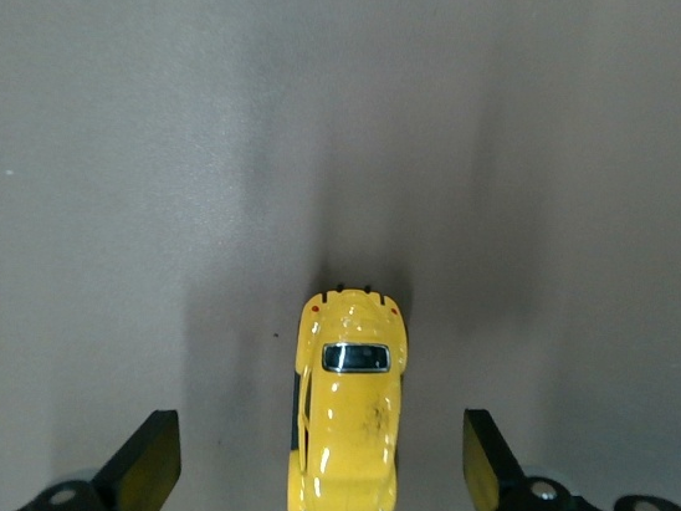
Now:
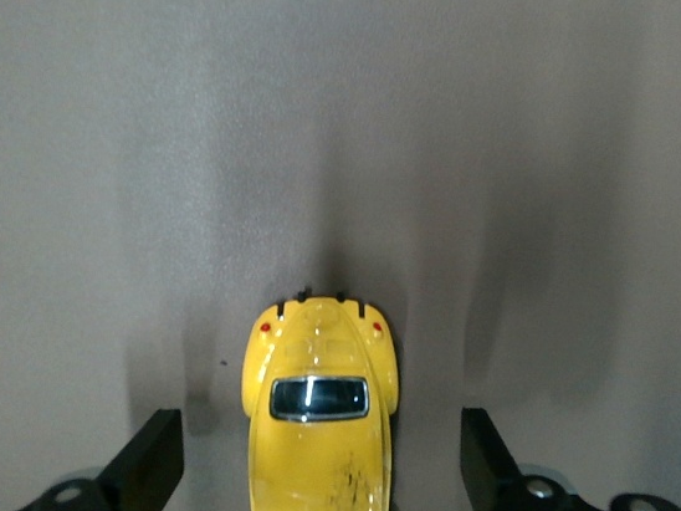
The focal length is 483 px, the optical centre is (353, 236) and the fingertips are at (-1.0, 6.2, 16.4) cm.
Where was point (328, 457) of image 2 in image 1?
[363, 397]
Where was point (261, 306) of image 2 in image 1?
[308, 294]
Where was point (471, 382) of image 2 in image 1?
[454, 358]
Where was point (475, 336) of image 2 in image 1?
[459, 323]
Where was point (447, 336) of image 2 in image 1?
[440, 322]
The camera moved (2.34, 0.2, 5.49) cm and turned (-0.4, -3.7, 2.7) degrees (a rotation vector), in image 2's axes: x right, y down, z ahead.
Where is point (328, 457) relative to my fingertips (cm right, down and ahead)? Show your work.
In image 1: (363, 397)
Lens distortion: small
Without the rotation = (363, 397) rotated by (0.4, 3.7, -2.7) degrees = (402, 393)
Disparity in x = 402 − 328 = 74 px
Pixels from centre = 402 − 353 = 49 px
Depth = (focal length × move right − pixels from centre × move ahead) / disparity = (483 × 2.34 − 49 × 5.49) / 74 = (1130.22 − 269.01) / 74 = 861.21 / 74 = 11.6 cm
Right of the camera = (x − centre x) × depth / focal length = (328 − 353) × 11.6 / 483 = -0.6 cm
Down from the camera = (y − centre y) × depth / focal length = (457 − 236) × 11.6 / 483 = 5.3 cm
Offset = (right, down, depth) − fingertips = (-0.6, 5.3, 11.6) − (-1.0, 6.2, 16.4) = (0.4, -0.9, -4.8) cm
Between the fingers? maybe
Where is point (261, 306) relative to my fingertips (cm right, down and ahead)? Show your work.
In image 1: (308, 294)
Lens distortion: small
Without the rotation = (308, 294) rotated by (0.4, 3.7, -2.7) degrees = (342, 292)
Disparity in x = 342 − 261 = 81 px
Pixels from centre = 342 − 353 = -11 px
Depth = (focal length × move right − pixels from centre × move ahead) / disparity = (483 × 2.34 − (-11) × 5.49) / 81 = (1130.22 − (-60.39)) / 81 = 1190.61 / 81 = 14.7 cm
Right of the camera = (x − centre x) × depth / focal length = (261 − 353) × 14.7 / 483 = -2.8 cm
Down from the camera = (y − centre y) × depth / focal length = (306 − 236) × 14.7 / 483 = 2.1 cm
Offset = (right, down, depth) − fingertips = (-2.8, 2.1, 14.7) − (-1.0, 6.2, 16.4) = (-1.8, -4.1, -1.7) cm
Between the fingers? no
